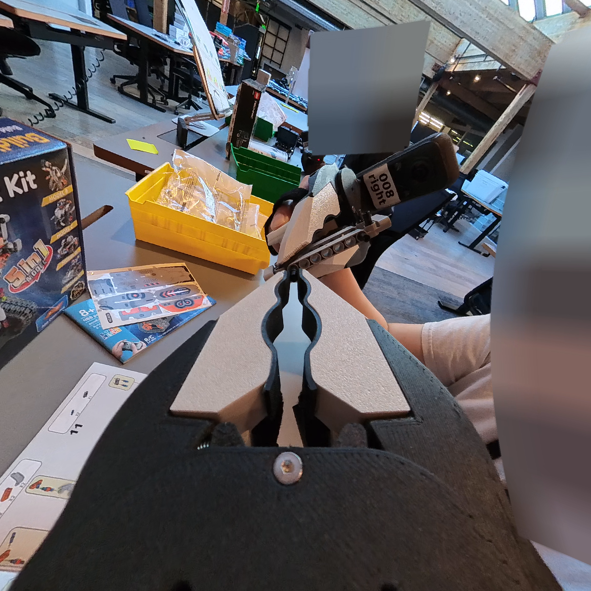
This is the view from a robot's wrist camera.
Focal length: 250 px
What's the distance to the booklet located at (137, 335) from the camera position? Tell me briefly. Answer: Close to 37.4 centimeters.
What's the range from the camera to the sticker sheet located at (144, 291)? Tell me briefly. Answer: Estimated at 43.7 centimeters.
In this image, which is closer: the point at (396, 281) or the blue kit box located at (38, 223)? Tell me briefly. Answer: The blue kit box located at (38, 223) is closer to the camera.
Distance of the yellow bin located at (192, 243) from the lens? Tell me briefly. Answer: That's 52.8 centimeters.
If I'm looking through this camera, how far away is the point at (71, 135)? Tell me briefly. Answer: About 206.9 centimeters.
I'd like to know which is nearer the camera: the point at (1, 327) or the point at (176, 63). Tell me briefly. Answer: The point at (1, 327), I think.
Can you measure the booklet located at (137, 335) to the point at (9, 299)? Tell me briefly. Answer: I get 14.2 centimeters.
